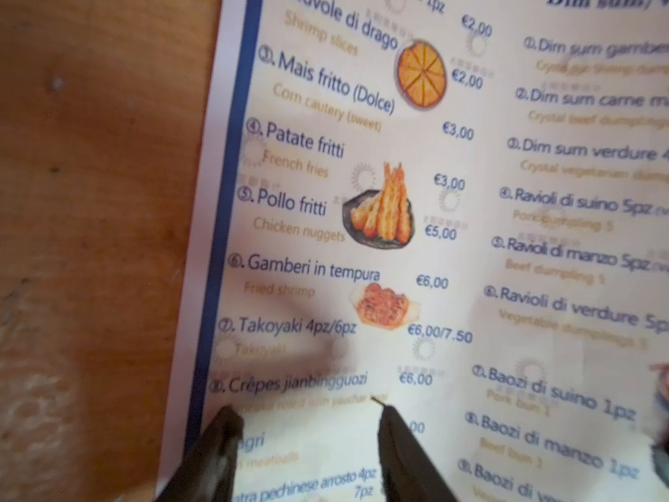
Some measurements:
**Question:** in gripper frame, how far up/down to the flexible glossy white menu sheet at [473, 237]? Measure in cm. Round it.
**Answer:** Shift 4 cm up.

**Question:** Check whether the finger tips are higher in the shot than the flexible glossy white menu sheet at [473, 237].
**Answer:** No.

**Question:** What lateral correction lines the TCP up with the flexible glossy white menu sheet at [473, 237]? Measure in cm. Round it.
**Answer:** From here, 6 cm right.

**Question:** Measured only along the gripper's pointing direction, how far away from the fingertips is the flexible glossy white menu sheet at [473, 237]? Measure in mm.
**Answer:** 43 mm from the fingertips.

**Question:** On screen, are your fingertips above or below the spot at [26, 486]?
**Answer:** The fingertips appear above the spot at [26, 486] in the frame.

